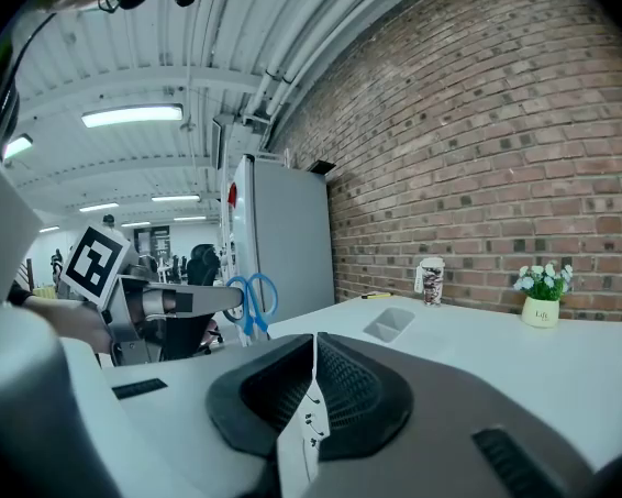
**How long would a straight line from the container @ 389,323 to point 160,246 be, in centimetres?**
507.0

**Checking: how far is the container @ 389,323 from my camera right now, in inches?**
15.3

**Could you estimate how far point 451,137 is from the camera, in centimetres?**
45.9

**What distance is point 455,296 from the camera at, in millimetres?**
512

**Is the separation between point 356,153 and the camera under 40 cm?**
No

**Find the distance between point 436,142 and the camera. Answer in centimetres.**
51.2

